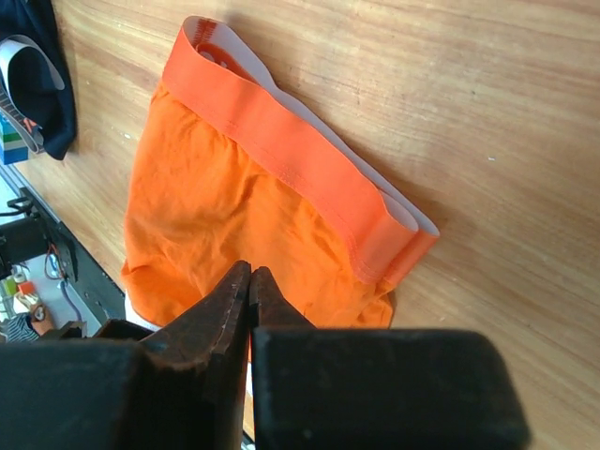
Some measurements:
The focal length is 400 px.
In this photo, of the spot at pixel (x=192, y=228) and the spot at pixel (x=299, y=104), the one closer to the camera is the spot at pixel (x=299, y=104).
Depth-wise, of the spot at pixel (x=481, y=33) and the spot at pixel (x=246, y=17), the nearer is the spot at pixel (x=481, y=33).
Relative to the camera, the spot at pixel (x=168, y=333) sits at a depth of 8.0 centimetres.
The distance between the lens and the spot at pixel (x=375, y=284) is 16.9 centimetres.
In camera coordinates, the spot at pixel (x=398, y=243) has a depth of 15.7 centimetres.
